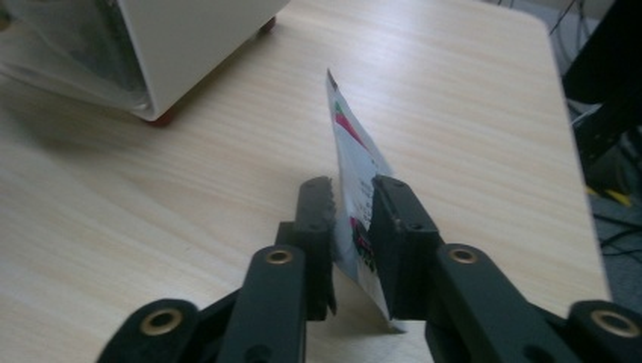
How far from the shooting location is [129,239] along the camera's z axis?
136 millimetres

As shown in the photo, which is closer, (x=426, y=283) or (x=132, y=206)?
(x=426, y=283)

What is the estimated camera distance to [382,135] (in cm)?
19.3

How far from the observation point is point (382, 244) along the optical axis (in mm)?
88

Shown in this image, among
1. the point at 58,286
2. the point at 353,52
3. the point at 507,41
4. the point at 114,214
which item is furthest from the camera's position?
the point at 507,41

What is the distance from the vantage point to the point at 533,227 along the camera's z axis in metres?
0.164

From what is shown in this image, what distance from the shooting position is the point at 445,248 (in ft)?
0.240

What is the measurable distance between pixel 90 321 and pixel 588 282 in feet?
0.673

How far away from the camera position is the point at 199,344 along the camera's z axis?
0.188 ft

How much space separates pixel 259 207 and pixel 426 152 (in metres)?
0.100

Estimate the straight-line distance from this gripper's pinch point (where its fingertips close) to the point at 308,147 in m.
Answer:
0.074

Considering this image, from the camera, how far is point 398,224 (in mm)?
78

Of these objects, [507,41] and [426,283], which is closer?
[426,283]

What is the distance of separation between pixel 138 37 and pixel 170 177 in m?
0.063

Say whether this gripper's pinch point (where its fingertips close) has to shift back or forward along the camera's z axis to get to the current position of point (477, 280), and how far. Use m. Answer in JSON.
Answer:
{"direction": "back", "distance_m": 0.050}

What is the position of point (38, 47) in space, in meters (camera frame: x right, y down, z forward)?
(-0.119, -0.057, 0.138)

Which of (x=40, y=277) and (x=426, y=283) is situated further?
(x=40, y=277)

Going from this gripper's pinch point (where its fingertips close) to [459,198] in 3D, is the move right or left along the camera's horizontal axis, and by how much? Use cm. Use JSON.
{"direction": "right", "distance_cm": 6.3}

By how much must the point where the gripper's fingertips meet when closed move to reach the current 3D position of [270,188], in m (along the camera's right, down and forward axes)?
(-0.033, -0.003, 0.048)

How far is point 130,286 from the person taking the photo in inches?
4.90

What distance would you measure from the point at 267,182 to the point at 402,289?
0.325 feet

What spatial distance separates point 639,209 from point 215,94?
1409mm

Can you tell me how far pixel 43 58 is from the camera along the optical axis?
0.464 ft

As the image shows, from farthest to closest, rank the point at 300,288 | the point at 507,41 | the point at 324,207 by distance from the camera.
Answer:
the point at 507,41 > the point at 324,207 > the point at 300,288

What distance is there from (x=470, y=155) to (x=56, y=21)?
208 millimetres

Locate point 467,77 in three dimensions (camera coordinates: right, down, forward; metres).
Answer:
(0.109, -0.077, 0.244)

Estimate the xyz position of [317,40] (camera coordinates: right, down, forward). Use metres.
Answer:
(-0.002, -0.108, 0.252)
